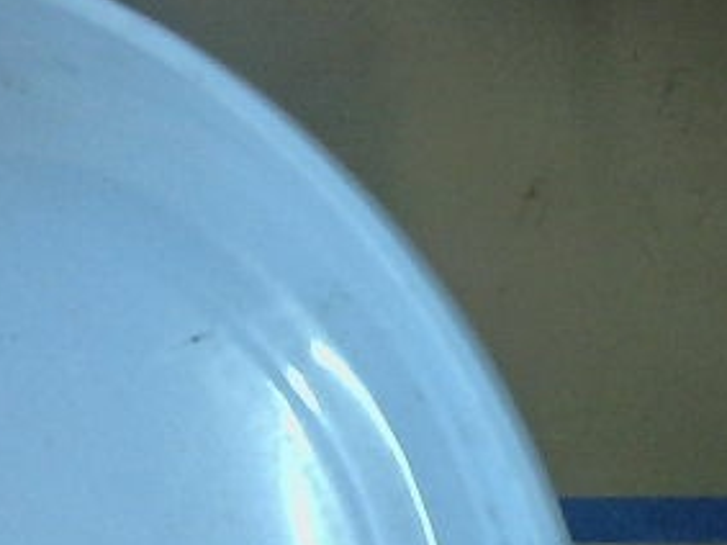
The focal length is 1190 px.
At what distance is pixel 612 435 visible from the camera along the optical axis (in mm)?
227

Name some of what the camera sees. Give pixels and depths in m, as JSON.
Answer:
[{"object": "light blue plate", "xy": [57, 464], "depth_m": 0.209}]

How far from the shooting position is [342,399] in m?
0.19

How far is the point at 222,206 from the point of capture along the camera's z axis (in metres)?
0.19

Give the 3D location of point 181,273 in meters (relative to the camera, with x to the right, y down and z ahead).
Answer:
(-0.029, 0.000, 0.197)

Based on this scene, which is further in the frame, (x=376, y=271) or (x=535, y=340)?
(x=535, y=340)

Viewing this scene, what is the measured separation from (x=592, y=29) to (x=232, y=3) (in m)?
0.07

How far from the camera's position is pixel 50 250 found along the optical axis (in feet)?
0.66

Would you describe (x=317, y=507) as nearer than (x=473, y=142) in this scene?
Yes

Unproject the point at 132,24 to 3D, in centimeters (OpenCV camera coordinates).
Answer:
(-3.4, -3.6, 18.2)

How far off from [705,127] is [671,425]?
5.7cm

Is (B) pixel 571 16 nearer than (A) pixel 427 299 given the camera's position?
No

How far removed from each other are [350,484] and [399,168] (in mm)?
67

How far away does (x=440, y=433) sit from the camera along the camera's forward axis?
0.18 meters

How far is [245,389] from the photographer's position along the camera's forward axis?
0.646ft

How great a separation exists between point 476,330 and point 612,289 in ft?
0.09

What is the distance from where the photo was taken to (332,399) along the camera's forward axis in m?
0.19

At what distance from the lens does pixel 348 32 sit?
229 mm
